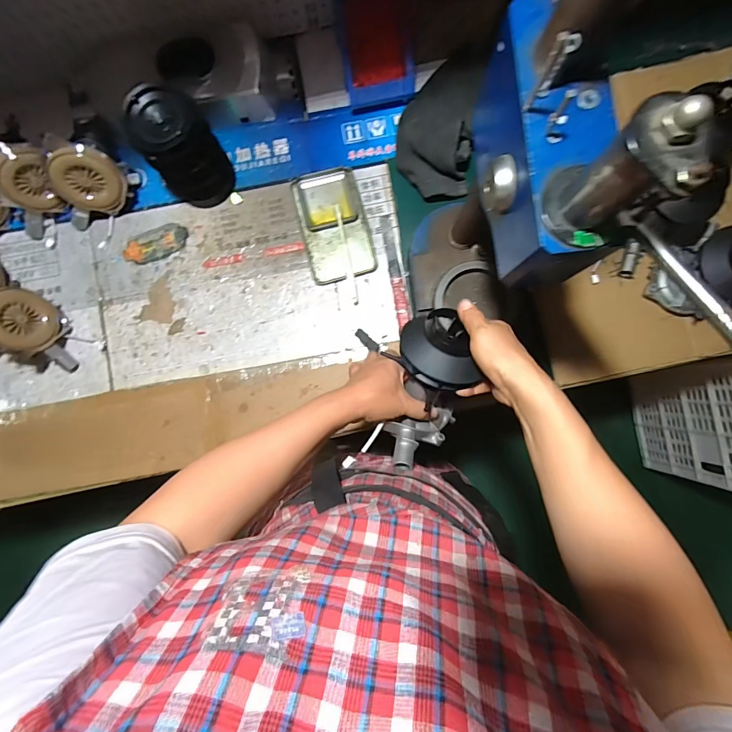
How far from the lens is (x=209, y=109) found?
2.194 ft

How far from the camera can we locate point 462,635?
18.7 cm

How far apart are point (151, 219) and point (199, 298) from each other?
187mm

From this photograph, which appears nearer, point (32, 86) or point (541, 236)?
point (541, 236)

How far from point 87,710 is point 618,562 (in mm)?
340

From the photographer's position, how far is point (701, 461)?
3.285 feet

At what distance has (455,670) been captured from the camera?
16.6cm

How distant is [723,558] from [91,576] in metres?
1.657

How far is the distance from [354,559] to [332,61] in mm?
847

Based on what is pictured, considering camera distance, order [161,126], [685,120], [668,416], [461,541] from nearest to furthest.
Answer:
[685,120]
[461,541]
[161,126]
[668,416]

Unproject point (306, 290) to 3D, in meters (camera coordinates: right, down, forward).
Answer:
(-0.107, -0.137, 0.678)

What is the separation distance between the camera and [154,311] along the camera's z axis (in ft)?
2.296

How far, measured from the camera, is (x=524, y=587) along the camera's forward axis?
0.740 feet

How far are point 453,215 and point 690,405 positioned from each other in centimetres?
90.7

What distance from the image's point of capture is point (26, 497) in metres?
0.714

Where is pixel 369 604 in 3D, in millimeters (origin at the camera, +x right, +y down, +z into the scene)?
(2, 123, 193)

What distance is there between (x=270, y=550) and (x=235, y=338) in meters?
0.511

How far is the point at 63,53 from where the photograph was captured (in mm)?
643

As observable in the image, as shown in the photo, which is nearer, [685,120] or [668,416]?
[685,120]

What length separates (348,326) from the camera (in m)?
0.670

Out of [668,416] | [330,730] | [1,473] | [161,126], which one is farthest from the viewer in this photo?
[668,416]

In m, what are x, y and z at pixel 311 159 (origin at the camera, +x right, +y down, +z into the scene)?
(-0.101, -0.382, 0.693)
